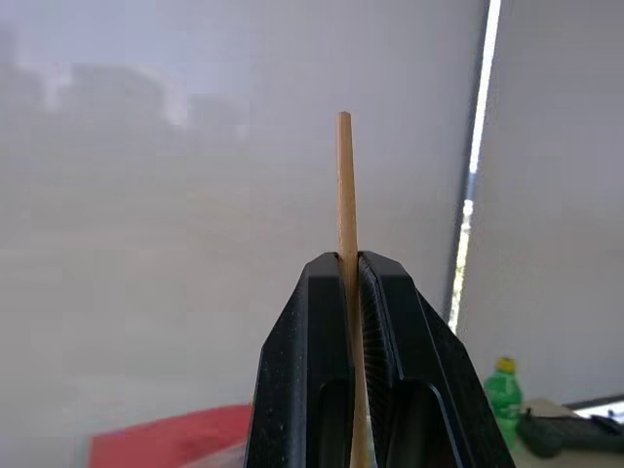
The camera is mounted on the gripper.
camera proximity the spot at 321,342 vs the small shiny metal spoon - Not found
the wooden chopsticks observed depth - 10.5 centimetres
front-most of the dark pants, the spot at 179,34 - Can't see any dark pants
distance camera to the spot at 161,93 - 47.1 centimetres
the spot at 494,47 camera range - 67.8 centimetres
